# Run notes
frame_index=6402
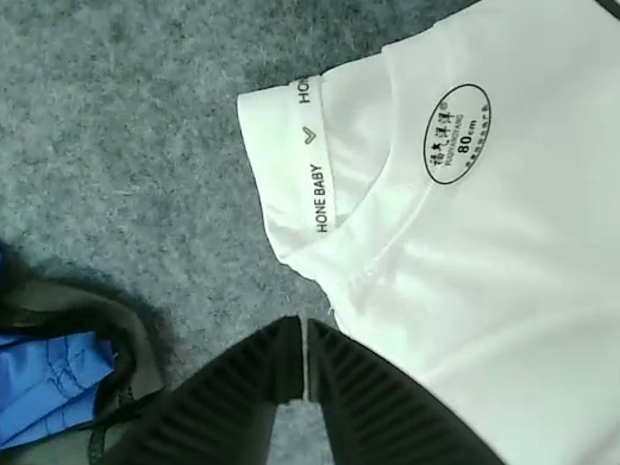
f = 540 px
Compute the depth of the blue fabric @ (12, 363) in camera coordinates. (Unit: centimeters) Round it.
20 cm

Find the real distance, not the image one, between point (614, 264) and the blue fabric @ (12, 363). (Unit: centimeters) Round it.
22 cm

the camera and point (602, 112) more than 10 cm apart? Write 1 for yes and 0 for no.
1

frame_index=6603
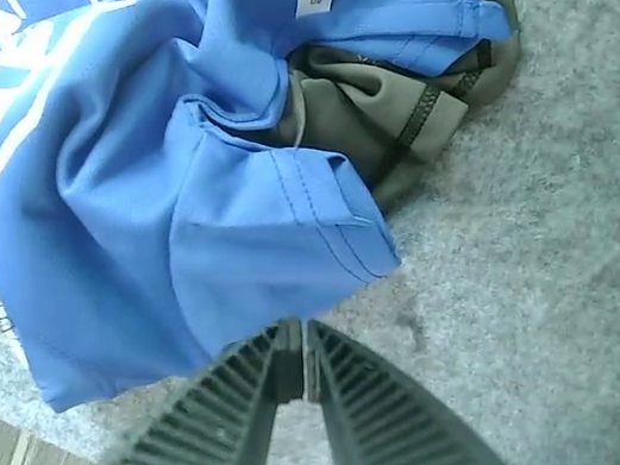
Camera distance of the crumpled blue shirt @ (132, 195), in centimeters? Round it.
18 cm

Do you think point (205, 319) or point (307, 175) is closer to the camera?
point (307, 175)

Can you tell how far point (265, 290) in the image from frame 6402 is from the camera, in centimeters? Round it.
21 cm

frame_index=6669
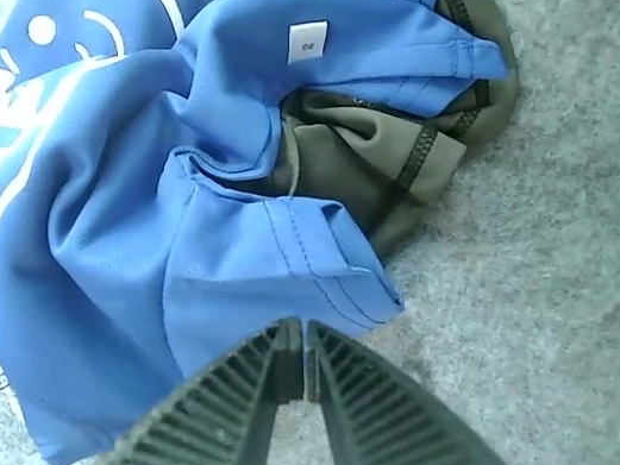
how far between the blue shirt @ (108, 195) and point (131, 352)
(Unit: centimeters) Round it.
6 cm

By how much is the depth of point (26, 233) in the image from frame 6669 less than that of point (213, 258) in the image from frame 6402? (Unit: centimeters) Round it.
4 cm

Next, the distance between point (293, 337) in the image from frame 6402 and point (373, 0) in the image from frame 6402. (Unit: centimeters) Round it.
12 cm

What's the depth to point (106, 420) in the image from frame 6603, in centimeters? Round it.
28 cm

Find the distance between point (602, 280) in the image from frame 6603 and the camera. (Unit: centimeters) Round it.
23 cm

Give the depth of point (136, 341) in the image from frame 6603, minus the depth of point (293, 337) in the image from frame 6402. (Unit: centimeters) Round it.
9 cm

